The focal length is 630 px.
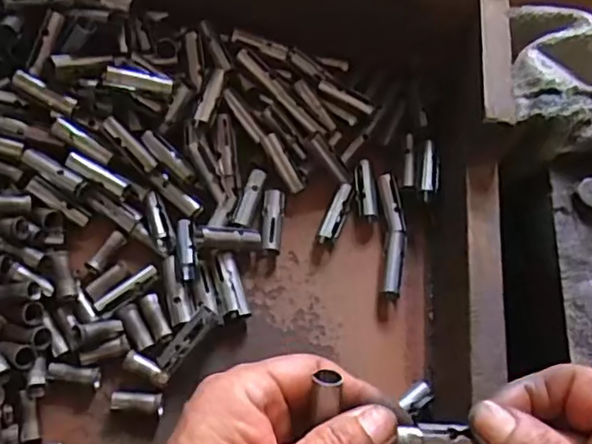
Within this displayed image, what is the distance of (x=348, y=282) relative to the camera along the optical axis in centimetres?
35.4

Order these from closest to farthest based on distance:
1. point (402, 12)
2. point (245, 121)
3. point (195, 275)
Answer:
point (195, 275) < point (245, 121) < point (402, 12)

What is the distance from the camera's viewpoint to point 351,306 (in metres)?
0.348

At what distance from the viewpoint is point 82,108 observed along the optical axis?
348mm

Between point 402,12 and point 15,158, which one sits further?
point 402,12

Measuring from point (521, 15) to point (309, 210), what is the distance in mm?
195

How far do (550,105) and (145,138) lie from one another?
23.1cm

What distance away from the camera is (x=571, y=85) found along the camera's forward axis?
0.363 meters

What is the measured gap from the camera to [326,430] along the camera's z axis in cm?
22.1

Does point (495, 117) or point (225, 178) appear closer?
point (495, 117)

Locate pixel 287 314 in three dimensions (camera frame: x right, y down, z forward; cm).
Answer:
(-0.5, 5.0, 34.2)

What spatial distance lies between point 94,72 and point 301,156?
0.127 metres

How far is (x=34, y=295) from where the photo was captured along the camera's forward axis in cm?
30.9

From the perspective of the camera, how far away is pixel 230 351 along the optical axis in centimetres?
33.2

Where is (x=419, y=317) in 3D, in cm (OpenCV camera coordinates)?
(6.8, 5.3, 34.9)

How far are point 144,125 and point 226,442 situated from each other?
0.210 m

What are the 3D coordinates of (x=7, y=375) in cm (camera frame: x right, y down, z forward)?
(-13.9, 7.4, 29.8)

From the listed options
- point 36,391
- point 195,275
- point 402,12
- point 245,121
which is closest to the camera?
point 36,391

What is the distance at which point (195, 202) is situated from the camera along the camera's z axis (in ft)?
1.142

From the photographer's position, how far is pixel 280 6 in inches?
17.91

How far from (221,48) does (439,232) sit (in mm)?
167

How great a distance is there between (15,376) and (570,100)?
0.328m

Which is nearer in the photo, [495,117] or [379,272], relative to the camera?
[495,117]
